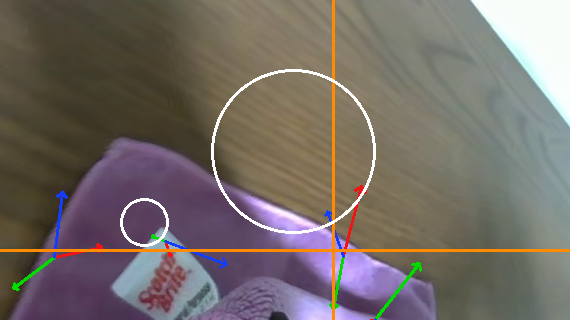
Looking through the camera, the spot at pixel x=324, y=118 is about 0.286 m away.
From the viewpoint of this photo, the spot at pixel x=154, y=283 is 0.186 m away.
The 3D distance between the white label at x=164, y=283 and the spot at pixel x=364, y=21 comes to 0.241 m.
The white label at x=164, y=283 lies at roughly 0.190 m from the camera.
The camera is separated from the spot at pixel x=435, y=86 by 0.402 m.
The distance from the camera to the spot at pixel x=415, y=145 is 0.367 m.
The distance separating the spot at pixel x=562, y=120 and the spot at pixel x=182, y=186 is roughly 0.696 m.
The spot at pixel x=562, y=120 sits 0.703 m from the camera.
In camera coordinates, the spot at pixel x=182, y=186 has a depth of 0.205 m.
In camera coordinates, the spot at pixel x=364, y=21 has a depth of 0.331 m.
